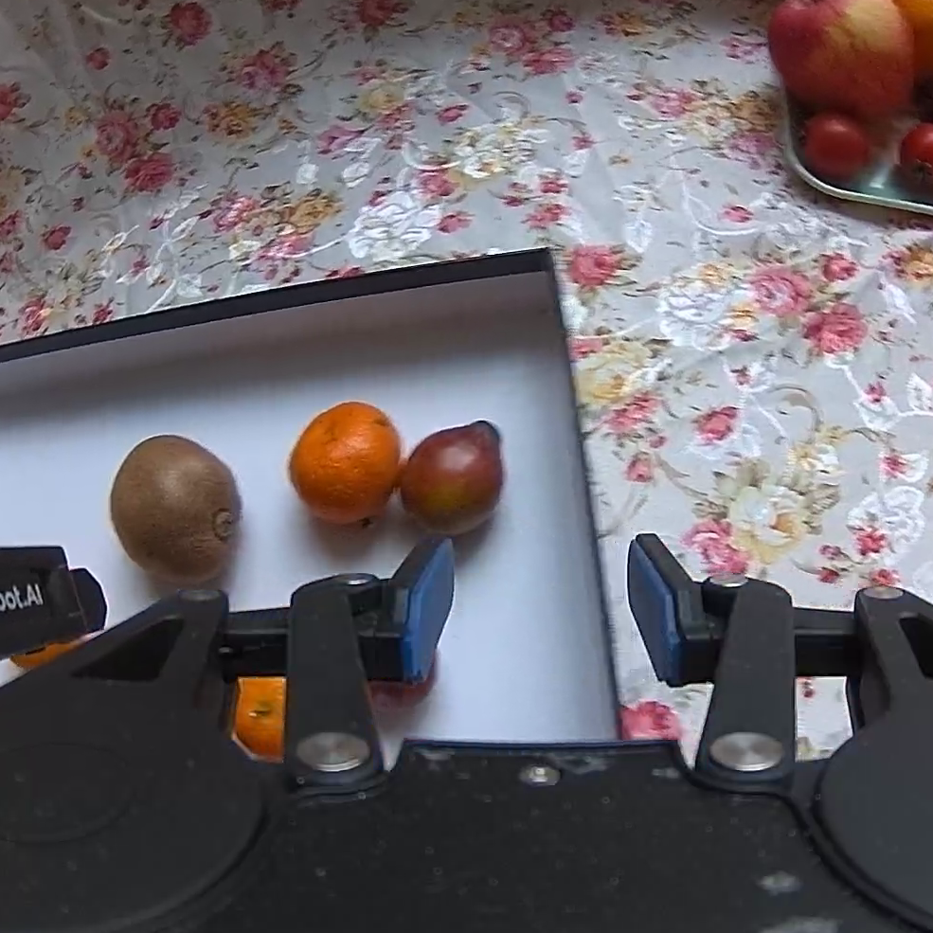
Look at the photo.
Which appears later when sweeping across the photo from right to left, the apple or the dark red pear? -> The dark red pear.
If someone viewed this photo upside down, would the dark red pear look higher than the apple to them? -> Yes.
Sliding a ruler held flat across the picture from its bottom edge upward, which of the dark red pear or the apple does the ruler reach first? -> The dark red pear.
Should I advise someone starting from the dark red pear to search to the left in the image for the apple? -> No.
